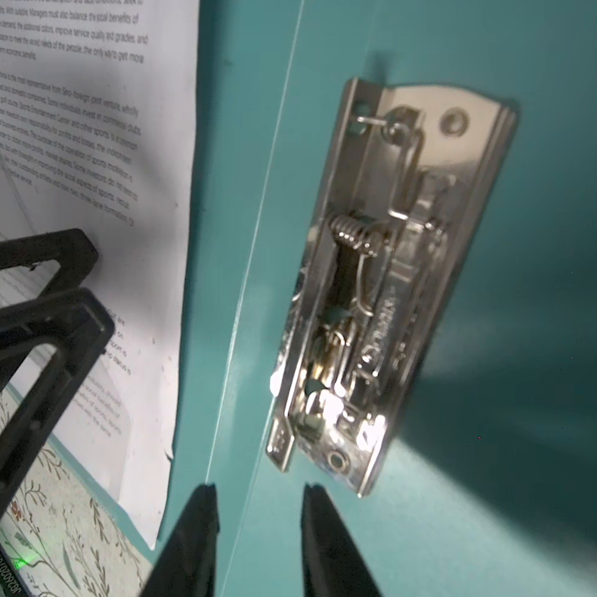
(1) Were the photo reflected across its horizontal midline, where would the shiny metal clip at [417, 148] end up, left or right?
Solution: right
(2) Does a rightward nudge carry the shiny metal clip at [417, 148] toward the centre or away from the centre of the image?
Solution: away from the centre
